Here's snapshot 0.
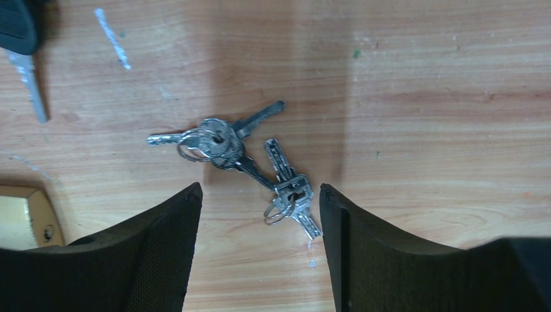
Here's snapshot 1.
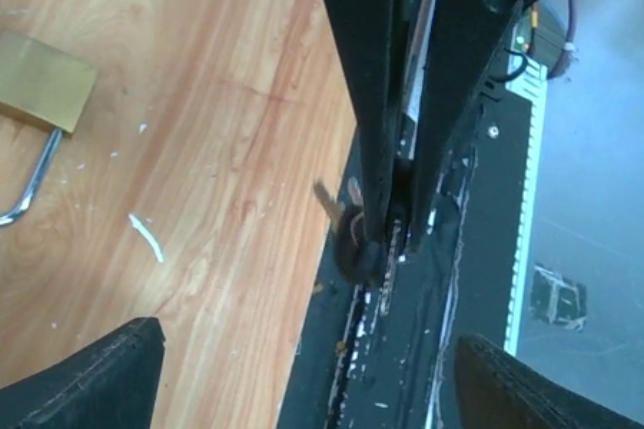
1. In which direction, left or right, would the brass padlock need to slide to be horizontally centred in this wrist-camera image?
right
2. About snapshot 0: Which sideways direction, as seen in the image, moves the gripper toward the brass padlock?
left
